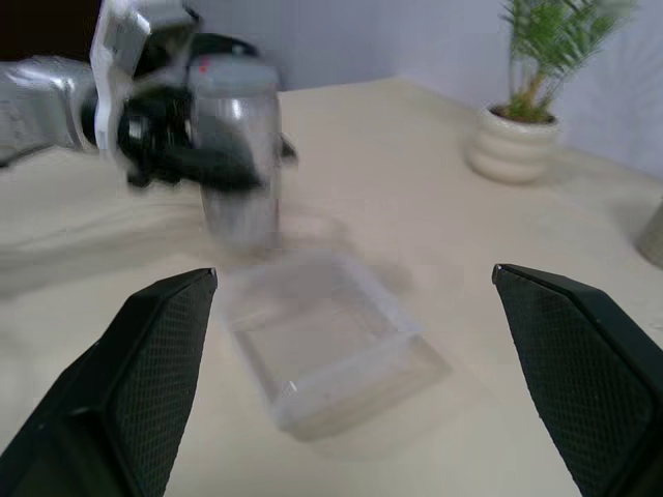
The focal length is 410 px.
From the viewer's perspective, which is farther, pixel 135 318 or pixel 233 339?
pixel 233 339

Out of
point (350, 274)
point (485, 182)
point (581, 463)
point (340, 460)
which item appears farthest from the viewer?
point (485, 182)

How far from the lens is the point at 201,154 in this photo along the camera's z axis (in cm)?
25.8

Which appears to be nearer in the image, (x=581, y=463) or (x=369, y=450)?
(x=581, y=463)

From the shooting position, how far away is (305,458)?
232 millimetres

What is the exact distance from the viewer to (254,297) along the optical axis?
13.23 inches

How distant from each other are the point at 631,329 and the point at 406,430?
0.687ft

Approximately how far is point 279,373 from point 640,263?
1.214 feet

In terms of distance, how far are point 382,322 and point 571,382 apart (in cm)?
24.7

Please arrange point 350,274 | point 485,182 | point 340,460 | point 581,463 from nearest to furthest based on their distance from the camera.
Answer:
point 581,463, point 340,460, point 350,274, point 485,182

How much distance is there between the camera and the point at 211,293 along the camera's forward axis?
0.334 feet

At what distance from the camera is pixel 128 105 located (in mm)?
262

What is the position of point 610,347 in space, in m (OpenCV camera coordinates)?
(0.045, 0.016, 0.063)

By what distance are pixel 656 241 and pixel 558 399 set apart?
0.43 m

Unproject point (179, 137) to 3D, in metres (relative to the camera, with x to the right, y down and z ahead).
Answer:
(-0.098, -0.075, 0.273)

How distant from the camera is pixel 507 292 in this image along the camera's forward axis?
0.321ft

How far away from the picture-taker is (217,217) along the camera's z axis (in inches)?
11.87

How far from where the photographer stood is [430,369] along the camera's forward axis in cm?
28.5

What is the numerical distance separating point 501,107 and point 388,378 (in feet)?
1.41

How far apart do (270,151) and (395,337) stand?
15.5 centimetres

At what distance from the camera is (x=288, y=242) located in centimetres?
39.8

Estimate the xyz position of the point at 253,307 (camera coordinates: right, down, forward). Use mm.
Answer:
(-58, 48, 327)

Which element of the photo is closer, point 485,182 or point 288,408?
point 288,408
